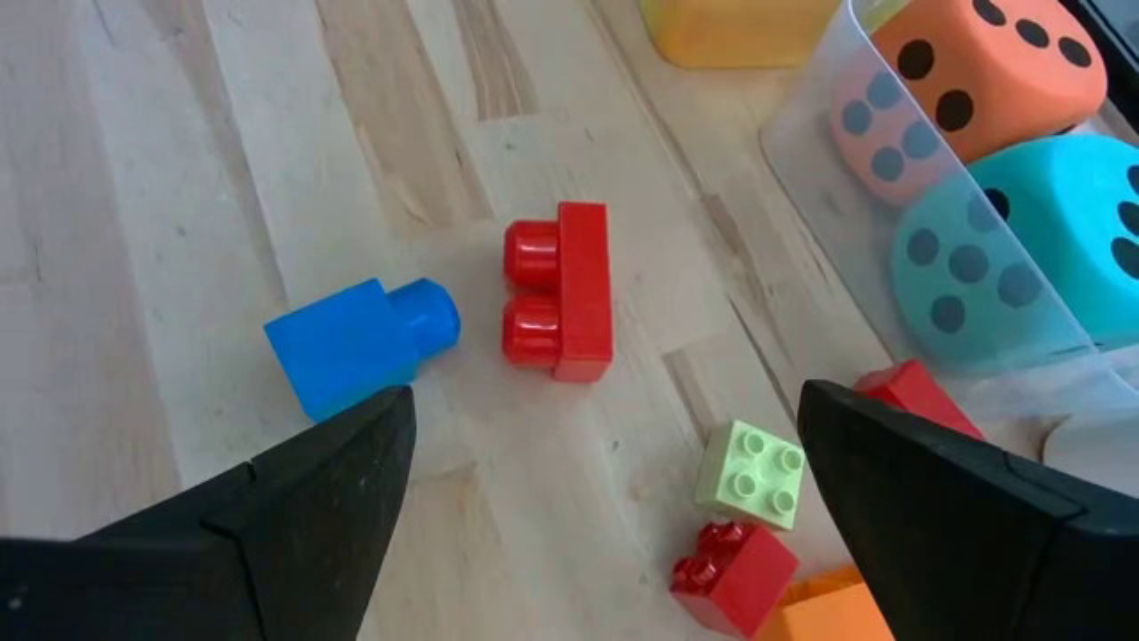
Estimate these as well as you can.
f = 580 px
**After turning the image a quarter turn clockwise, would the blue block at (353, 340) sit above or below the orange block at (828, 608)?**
above

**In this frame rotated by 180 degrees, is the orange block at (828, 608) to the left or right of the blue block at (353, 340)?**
left

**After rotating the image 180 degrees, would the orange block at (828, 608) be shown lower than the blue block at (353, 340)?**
no

